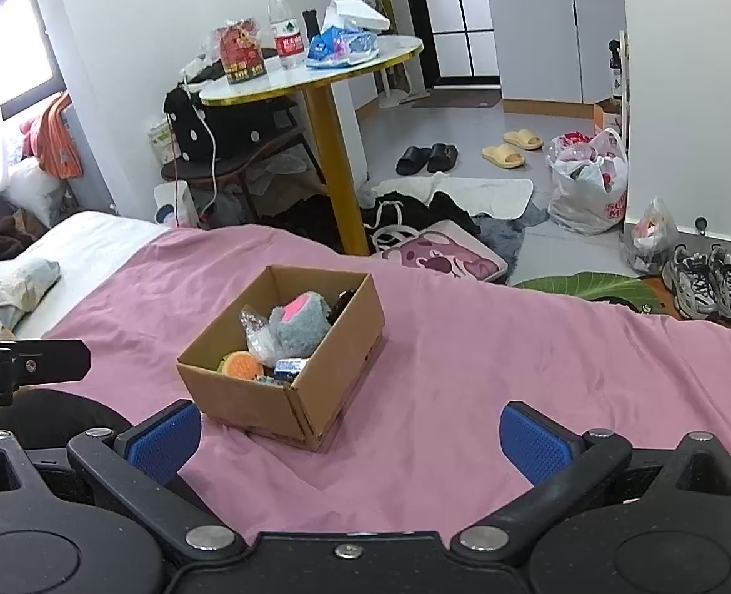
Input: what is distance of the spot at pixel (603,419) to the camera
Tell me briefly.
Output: Around 0.408 metres.
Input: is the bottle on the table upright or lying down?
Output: upright
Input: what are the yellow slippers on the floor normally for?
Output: They're worn on the feet, usually for walking around indoors.
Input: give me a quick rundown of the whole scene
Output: A gripper is held over a pink sheet with a small box of assorted items on it. Behind it is a cluttered room with a round-edged table, a chair, bags and footwear on the floor. There's a bright window on the left and pale cabinets at the back.
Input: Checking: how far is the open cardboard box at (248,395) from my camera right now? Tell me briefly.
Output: Estimated at 0.429 metres.
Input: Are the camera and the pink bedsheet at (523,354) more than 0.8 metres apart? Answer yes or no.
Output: no
